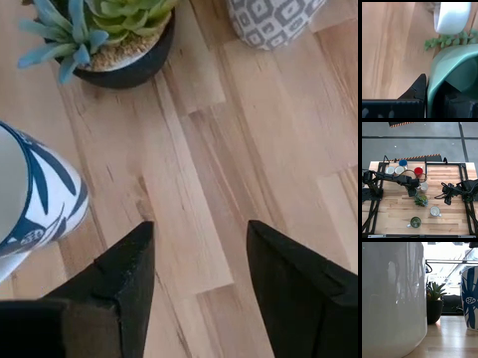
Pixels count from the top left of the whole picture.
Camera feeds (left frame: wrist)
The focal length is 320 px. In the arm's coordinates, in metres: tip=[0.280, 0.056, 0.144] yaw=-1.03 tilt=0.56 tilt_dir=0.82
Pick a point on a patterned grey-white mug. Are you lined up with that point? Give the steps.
Patterned grey-white mug: at (273, 18)
Where the gripper would land: (220, 236)
Gap right in the picture ~ 0.041 m
Gap up in the picture ~ 0.148 m
Picture right, in the arm's axes = (cos(yaw), sin(yaw)) = (cos(-1.03), sin(-1.03)) = (0.515, -0.857)
Picture up, in the arm's axes = (-sin(yaw), cos(yaw)) = (0.857, 0.515)
Move = gap right * picture right + gap up * picture up = 0.041 * (0.515, -0.857) + 0.148 * (0.857, 0.515) = (0.148, 0.041) m
New position = tip + move = (0.280, 0.056) + (0.148, 0.041) = (0.428, 0.097) m
Length of the move = sqrt(0.148**2 + 0.041**2) = 0.154 m
Lined up (within 0.02 m)? 0.154 >= 0.02, so no
